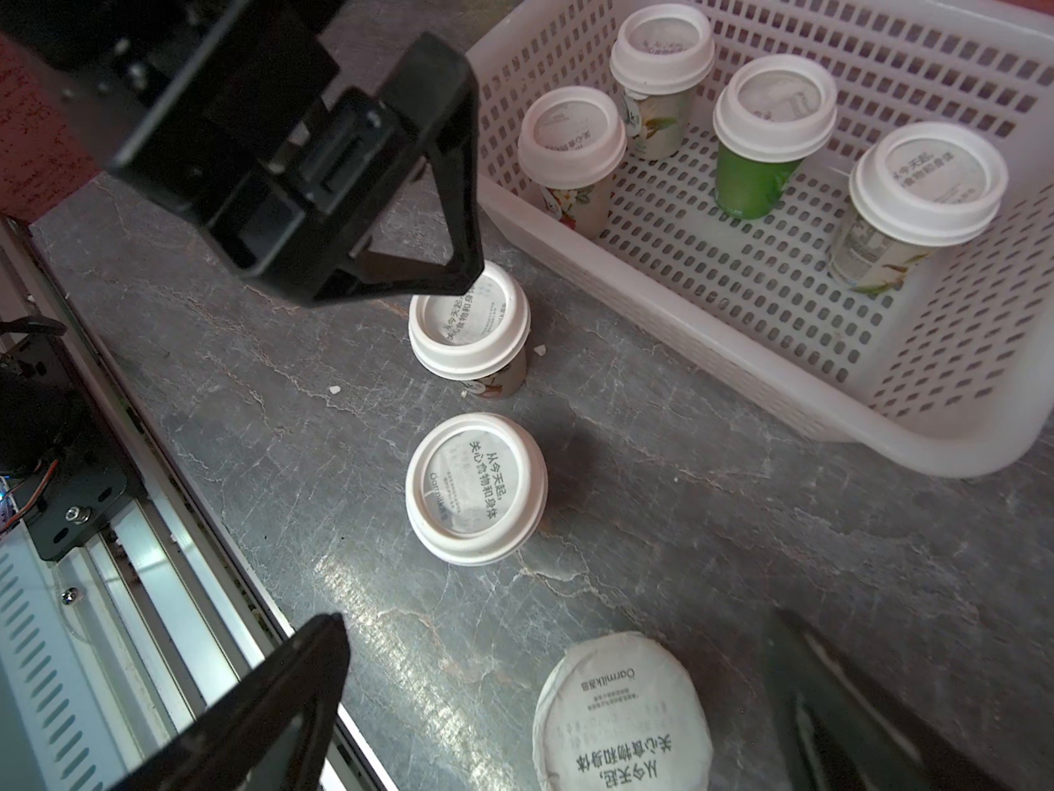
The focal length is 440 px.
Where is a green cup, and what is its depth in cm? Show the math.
Position in the image: (749, 182)
Opposite edges: (715, 177), (782, 191)
Apparent size = √((782 − 715)² + (191 − 177)²) = 68 px
Physical size ≈ 4.6 cm
Distance from the camera = focal length × physical size ÷ apparent size = 440 × 4.6 ÷ 68 = 29.8 cm
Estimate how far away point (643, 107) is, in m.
0.33
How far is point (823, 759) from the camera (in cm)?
7.4
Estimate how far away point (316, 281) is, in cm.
10.3
